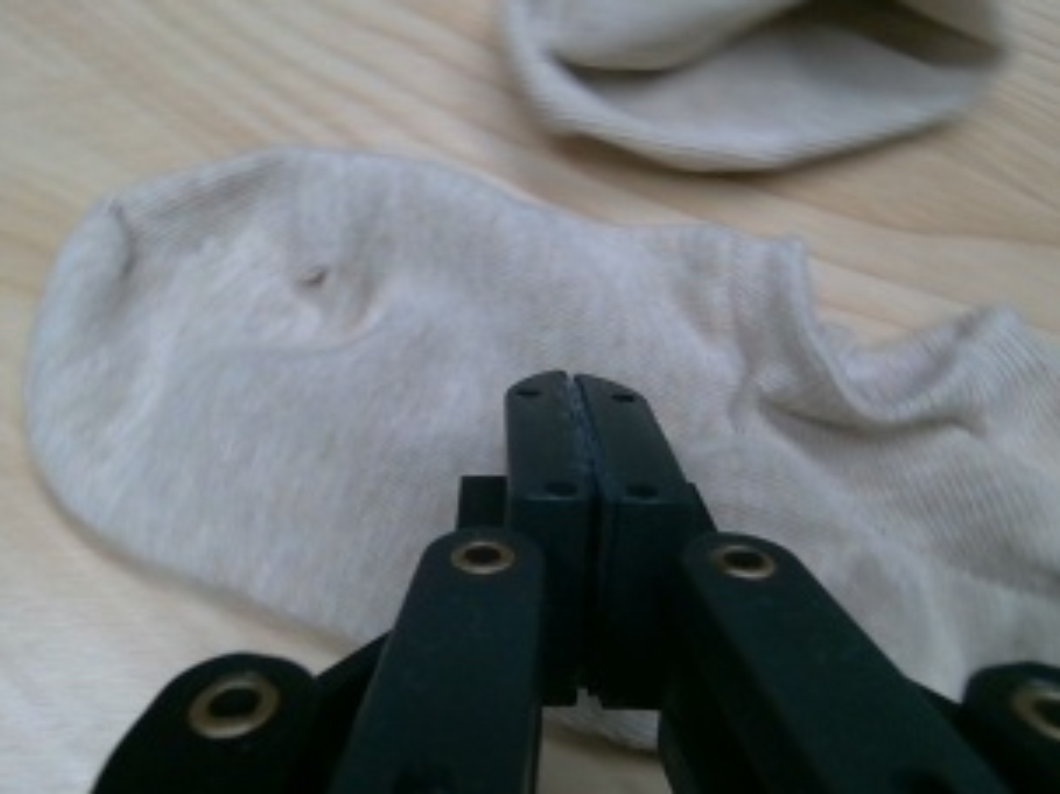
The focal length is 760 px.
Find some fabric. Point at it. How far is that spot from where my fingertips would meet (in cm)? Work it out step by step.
Where the fingertips would meet: pixel (566, 456), depth ≈ 11.2 cm
Fabric: pixel (725, 82), depth ≈ 13.8 cm
Ahead = object depth - fingertip depth = 13.8 - 11.2 = 2.6 cm
Right of the fingertips ≈ 3.1 cm
Down from the fingertips ≈ -6.6 cm
Straight-line distance = √(ahead² + right² + down²) = √(2.6² + 3.1² + (-6.6)²) = 7.7 cm
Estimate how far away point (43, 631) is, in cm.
10.4
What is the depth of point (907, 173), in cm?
14.3
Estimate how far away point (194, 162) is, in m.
0.142
